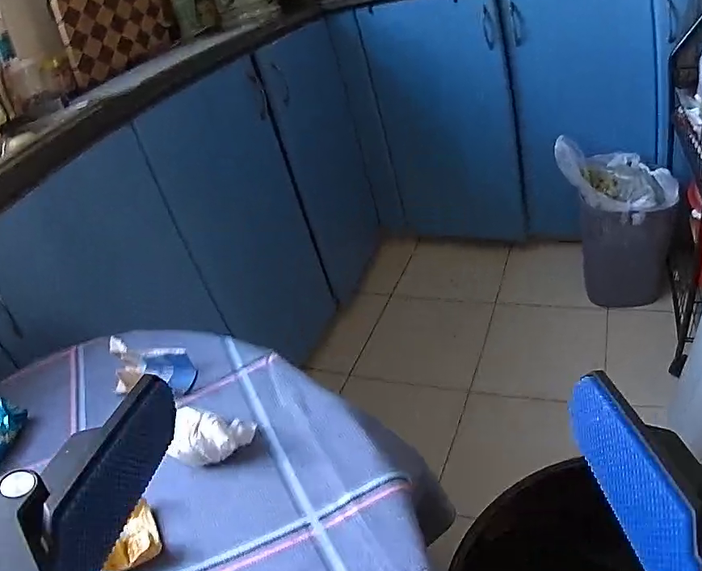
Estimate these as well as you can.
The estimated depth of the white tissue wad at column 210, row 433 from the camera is 0.33 m.
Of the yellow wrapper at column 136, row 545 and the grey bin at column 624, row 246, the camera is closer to the yellow wrapper.
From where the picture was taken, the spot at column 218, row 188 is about 0.92 m away.
